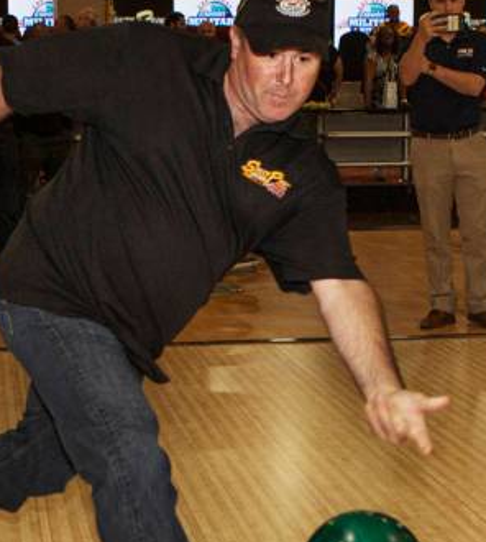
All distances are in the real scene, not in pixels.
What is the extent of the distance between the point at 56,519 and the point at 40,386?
4.51 feet

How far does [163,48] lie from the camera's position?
2.79 metres

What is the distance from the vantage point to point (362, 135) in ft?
42.4

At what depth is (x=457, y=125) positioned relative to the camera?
22.4ft

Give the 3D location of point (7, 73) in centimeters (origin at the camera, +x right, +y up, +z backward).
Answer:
(-44, 37, -273)

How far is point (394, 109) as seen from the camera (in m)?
12.7

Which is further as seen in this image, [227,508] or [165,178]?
[227,508]

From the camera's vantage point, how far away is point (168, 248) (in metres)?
2.74

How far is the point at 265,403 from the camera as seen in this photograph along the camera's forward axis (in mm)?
5586

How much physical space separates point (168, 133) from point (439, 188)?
428 centimetres

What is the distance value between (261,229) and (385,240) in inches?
323

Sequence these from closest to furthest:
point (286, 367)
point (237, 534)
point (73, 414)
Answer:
point (73, 414)
point (237, 534)
point (286, 367)

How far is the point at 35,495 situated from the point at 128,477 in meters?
0.72

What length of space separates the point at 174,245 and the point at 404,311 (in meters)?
5.03

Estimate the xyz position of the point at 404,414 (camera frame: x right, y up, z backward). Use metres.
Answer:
(0.29, -0.26, -2.57)

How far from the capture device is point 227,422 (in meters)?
5.28

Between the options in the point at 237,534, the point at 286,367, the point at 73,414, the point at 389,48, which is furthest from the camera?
the point at 389,48

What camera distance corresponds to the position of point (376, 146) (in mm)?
13038

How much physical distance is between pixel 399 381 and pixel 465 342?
13.6 feet

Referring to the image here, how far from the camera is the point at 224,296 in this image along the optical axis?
8.27 m

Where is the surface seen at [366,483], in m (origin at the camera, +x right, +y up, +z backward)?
(0.39, -0.67, -4.47)

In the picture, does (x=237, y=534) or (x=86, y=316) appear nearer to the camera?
(x=86, y=316)

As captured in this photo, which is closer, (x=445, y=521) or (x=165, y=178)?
(x=165, y=178)
